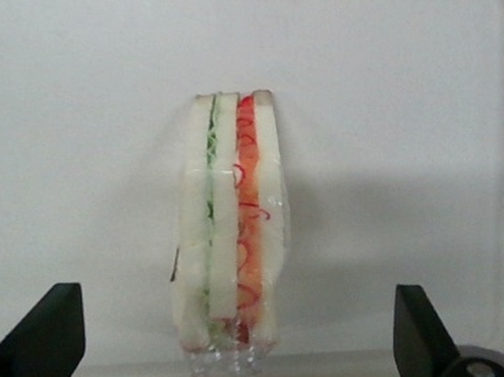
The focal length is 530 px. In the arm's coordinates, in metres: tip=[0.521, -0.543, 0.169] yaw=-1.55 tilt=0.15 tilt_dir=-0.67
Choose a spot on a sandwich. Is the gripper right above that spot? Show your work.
Sandwich: pixel (234, 223)
Spot straight below the gripper: (237, 219)
Error right in the picture ≈ -0.002 m
Error up in the picture ≈ -0.002 m
Picture right, in the arm's axes = (cos(yaw), sin(yaw)) = (cos(-1.55), sin(-1.55)) = (0.021, -1.000)
Picture up, in the arm's axes = (-sin(yaw), cos(yaw)) = (1.000, 0.021)
Move = error right × picture right + error up × picture up = -0.002 × (0.021, -1.000) + (-0.002) × (1.000, 0.021) = (-0.002, 0.002) m
New position = tip + move = (0.521, -0.543) + (-0.002, 0.002) = (0.519, -0.541) m
Distance to move = √((-0.002)² + 0.002²) = 0.003 m
Lined up (within 0.02 m)? 0.003 < 0.02, so yes
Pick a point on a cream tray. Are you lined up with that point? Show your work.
Cream tray: pixel (21, 90)
Spot straight below the gripper: (237, 219)
Error right in the picture ≈ -0.124 m
Error up in the picture ≈ 0.066 m
Picture right, in the arm's axes = (cos(yaw), sin(yaw)) = (cos(-1.55), sin(-1.55)) = (0.021, -1.000)
Picture up, in the arm's axes = (-sin(yaw), cos(yaw)) = (1.000, 0.021)
Move = error right × picture right + error up × picture up = -0.124 × (0.021, -1.000) + 0.066 × (1.000, 0.021) = (0.063, 0.125) m
New position = tip + move = (0.521, -0.543) + (0.063, 0.125) = (0.584, -0.418) m
Distance to move = √(0.063² + 0.125²) = 0.140 m
Lined up (within 0.02 m)? 0.140 ≥ 0.02, so no
